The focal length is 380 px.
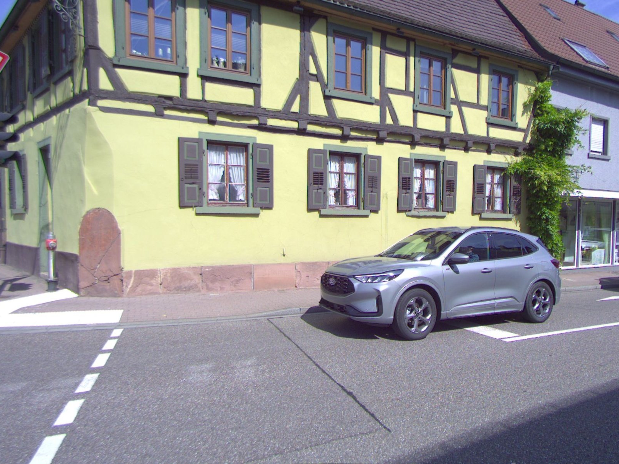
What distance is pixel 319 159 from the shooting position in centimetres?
926

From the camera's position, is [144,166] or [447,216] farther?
[447,216]

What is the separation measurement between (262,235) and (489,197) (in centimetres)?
737

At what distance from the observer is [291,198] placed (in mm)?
9028

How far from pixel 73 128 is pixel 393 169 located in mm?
7241

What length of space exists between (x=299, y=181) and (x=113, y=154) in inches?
151

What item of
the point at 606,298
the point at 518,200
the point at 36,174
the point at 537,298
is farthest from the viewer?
the point at 518,200

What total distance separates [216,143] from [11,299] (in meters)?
4.85

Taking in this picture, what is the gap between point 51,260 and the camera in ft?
27.6

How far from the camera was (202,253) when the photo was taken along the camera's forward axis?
8.37 meters

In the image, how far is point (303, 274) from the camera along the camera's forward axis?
30.2 ft

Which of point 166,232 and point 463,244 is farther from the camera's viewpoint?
point 166,232

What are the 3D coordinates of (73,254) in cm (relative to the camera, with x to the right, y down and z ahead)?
(-478, 44, 811)

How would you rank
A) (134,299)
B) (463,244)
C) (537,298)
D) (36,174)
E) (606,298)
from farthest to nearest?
(36,174)
(606,298)
(134,299)
(537,298)
(463,244)

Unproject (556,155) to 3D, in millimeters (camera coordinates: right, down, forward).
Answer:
(7924, -2378, 11739)

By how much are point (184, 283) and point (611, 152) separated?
15.6 meters

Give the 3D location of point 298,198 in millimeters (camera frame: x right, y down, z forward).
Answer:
(-240, -760, 9139)

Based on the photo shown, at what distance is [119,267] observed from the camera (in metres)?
7.69

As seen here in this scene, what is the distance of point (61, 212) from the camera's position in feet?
28.4

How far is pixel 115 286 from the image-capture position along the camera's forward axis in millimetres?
7729

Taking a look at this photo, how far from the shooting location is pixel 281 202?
899cm

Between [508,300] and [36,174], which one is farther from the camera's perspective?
[36,174]

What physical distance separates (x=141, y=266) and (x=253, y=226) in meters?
2.39
